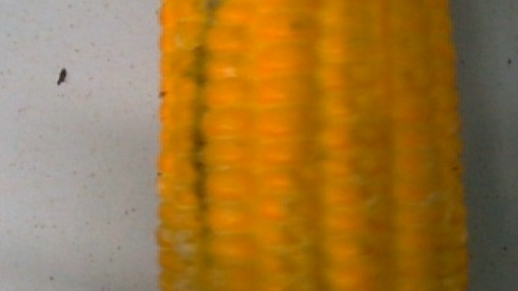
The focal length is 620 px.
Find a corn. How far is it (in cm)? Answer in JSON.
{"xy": [313, 252], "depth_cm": 7.7}
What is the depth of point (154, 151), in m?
0.13
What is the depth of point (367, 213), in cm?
7.7
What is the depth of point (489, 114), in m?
0.12
